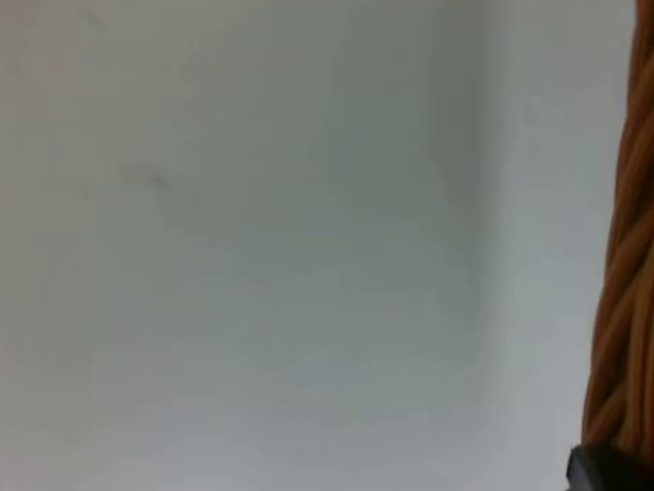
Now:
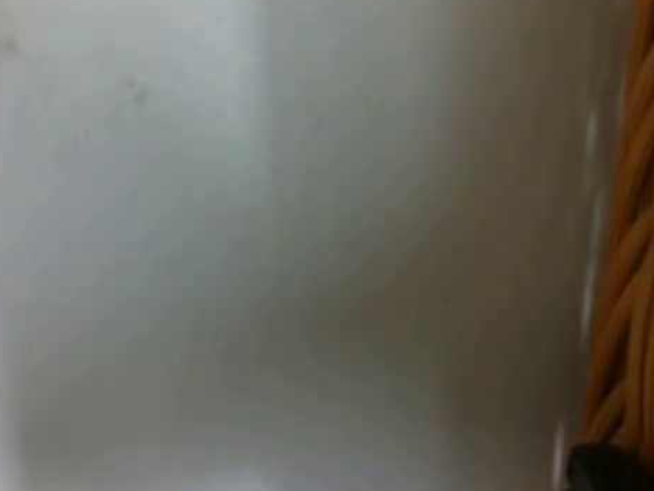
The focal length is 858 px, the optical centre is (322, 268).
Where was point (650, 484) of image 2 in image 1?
on the gripper
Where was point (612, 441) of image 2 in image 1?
on the gripper
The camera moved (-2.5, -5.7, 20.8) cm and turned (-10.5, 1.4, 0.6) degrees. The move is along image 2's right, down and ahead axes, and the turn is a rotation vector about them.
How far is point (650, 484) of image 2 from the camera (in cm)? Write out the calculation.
In image 1: it moves with the camera, so can't triangulate
Depth by eye ~ 12.5 cm
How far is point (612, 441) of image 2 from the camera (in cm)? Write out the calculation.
In image 1: it moves with the camera, so can't triangulate
Depth by eye ~ 13.2 cm
